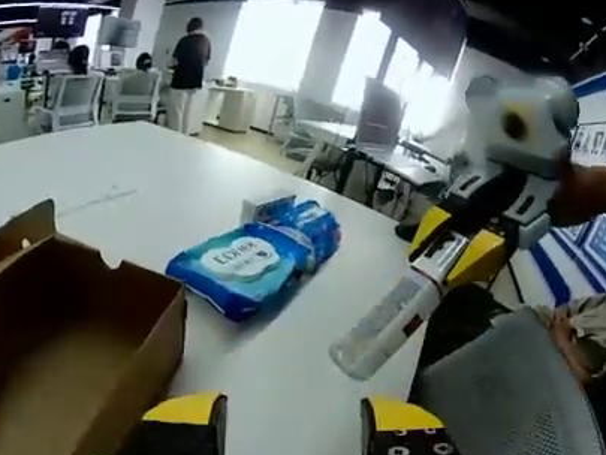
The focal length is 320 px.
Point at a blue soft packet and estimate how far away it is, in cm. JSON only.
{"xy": [244, 270], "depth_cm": 36.1}
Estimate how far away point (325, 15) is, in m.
3.47
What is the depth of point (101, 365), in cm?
23.7
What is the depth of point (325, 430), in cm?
25.5
